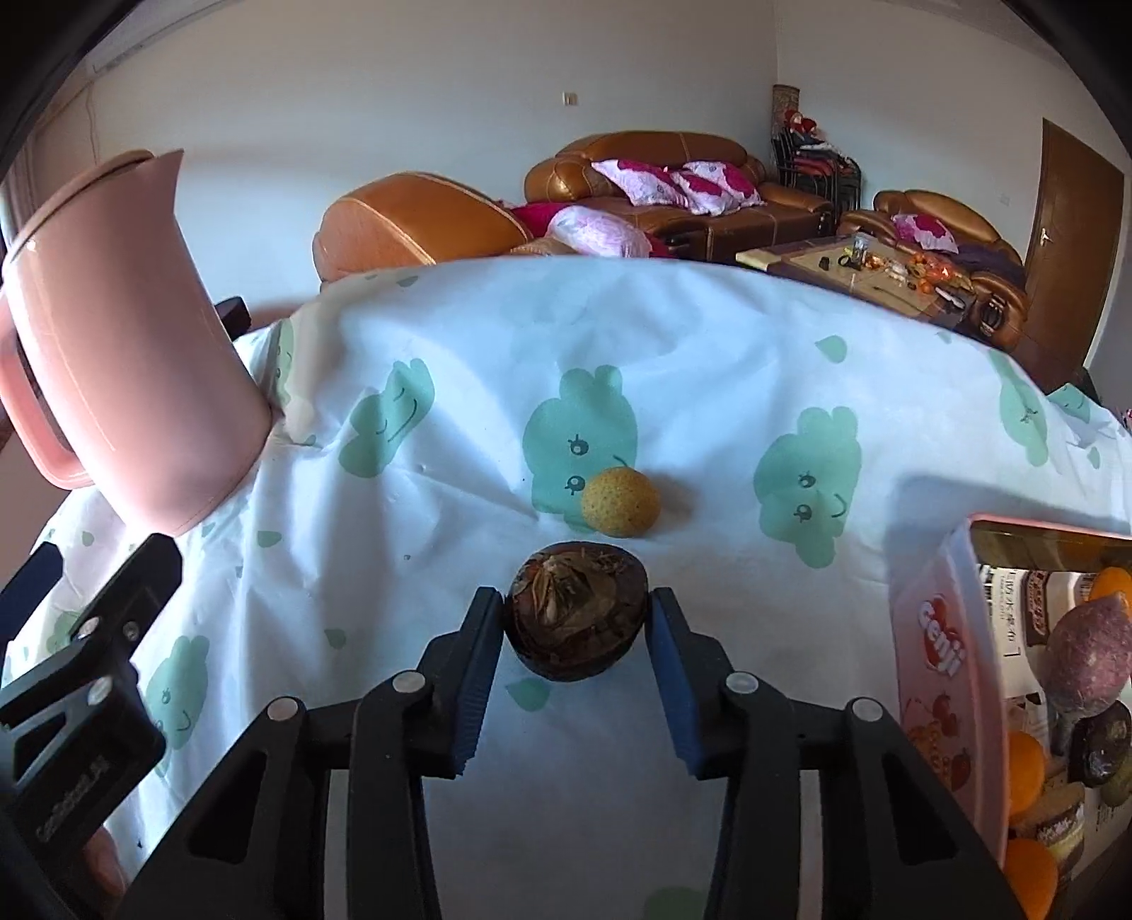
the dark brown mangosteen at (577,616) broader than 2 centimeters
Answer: yes
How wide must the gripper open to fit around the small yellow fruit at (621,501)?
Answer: 2.8 centimeters
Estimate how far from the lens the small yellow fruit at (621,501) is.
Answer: 14.8 centimeters
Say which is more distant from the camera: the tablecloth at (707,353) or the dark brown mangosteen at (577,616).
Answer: the tablecloth
